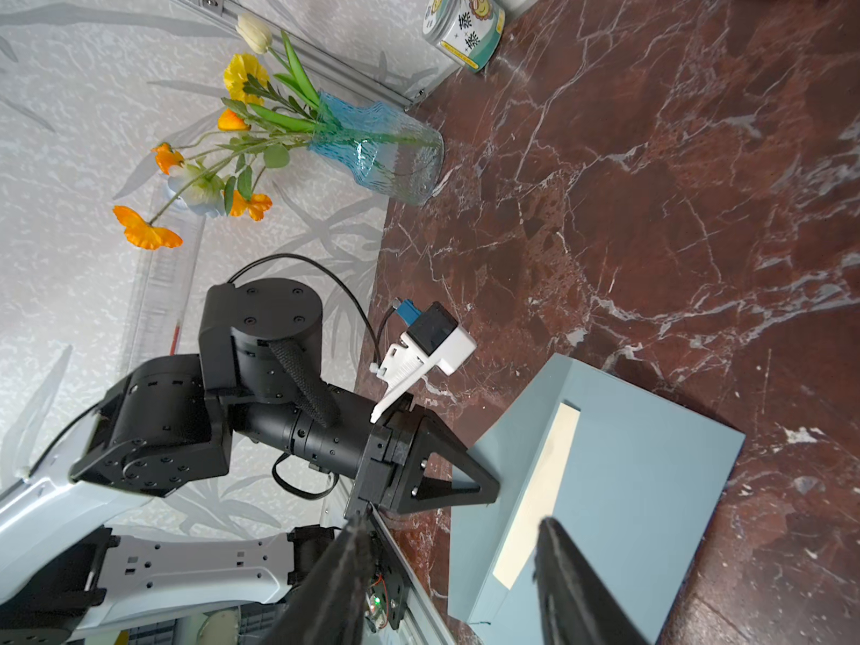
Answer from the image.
Which is further into the scene, the vase at (387, 146) or the paper at (545, 482)? Answer in JSON.
Answer:
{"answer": "vase"}
What would a ruler say the vase at (387, 146) is, lengthwise, in cm? Answer in JSON.
Answer:
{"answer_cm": 19.4}
